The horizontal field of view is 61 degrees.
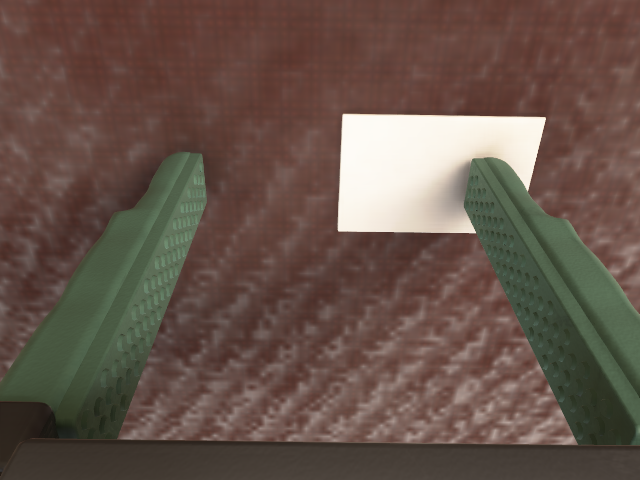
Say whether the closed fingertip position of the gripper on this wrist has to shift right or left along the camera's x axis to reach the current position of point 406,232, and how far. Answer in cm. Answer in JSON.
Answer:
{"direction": "right", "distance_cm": 2.4}

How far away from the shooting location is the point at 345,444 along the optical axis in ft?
0.205

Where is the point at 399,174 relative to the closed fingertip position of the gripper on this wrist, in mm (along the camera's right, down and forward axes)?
(20, -2, 1)

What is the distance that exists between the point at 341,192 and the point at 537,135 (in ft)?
0.201

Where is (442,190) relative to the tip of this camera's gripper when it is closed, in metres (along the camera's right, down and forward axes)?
(0.034, 0.003, 0.004)

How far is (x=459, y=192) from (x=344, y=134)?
0.042m

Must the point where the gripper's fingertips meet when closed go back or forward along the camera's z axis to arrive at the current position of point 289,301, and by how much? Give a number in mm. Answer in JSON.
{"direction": "forward", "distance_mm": 28}

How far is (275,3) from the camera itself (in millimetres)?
143

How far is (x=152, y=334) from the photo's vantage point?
112mm

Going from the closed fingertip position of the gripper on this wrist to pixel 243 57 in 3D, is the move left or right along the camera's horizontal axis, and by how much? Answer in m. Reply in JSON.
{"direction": "left", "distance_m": 0.026}

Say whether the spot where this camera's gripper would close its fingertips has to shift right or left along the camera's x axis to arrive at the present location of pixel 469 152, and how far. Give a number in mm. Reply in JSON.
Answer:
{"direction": "right", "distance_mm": 40}

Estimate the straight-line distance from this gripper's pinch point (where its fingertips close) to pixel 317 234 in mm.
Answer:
22

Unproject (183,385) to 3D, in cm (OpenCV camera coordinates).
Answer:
(-5.5, 5.9, 21.8)

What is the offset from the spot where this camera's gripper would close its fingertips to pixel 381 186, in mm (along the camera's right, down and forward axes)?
(14, 2, 3)

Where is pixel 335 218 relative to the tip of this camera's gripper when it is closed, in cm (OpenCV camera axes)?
(0.0, 1.1, 1.0)

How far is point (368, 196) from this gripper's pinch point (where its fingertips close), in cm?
1.2

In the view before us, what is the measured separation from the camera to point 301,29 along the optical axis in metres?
0.146

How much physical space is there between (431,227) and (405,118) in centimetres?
3.9

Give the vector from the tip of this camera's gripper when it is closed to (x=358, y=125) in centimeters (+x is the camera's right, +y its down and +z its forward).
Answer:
(0.6, -1.5, -0.7)

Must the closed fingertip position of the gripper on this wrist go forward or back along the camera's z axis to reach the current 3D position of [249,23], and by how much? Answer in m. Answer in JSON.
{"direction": "back", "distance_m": 0.022}
